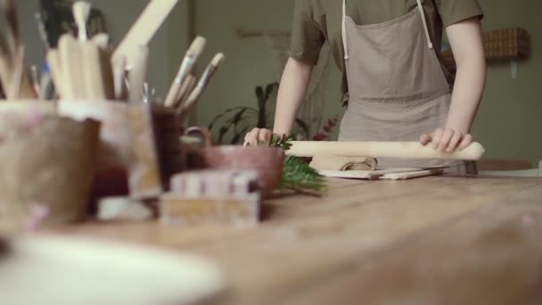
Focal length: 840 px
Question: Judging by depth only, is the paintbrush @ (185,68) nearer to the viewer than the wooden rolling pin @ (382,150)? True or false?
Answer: true

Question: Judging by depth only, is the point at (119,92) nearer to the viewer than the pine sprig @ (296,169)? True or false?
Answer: true

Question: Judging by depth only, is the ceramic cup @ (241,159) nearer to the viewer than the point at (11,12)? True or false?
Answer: false

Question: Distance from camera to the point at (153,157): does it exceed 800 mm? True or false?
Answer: true

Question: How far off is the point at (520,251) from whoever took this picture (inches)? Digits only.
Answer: 36.5

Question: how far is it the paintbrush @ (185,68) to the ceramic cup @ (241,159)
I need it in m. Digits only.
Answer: 0.144

